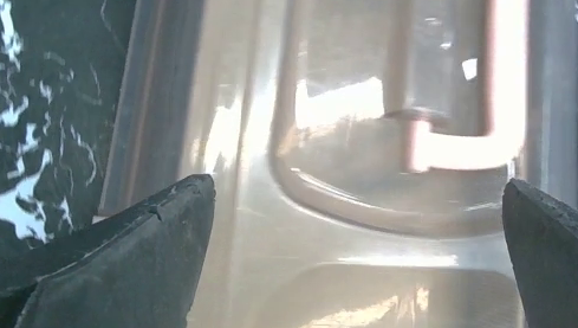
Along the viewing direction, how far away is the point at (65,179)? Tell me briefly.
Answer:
Estimated at 36.7 centimeters.
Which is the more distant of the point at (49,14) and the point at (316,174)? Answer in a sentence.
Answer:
The point at (49,14) is further.
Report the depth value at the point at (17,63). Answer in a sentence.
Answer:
I'd estimate 36.1 centimeters.
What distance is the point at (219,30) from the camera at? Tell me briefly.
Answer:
Roughly 19.4 centimeters.
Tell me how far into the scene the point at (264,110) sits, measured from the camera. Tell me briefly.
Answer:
Looks like 19.4 centimeters.
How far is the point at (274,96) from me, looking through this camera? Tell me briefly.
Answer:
19.6 centimeters.
